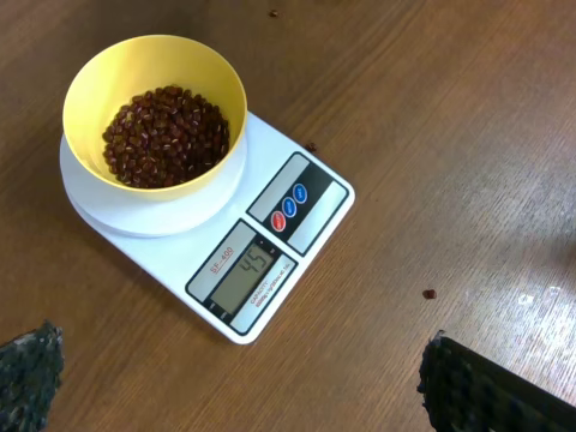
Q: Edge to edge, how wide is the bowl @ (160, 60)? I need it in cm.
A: 11.5 cm
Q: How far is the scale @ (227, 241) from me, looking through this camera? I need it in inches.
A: 11.4 in
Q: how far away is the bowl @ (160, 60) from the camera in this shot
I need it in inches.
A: 11.3 in
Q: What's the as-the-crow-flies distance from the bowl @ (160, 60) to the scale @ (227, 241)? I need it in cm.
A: 14.3 cm
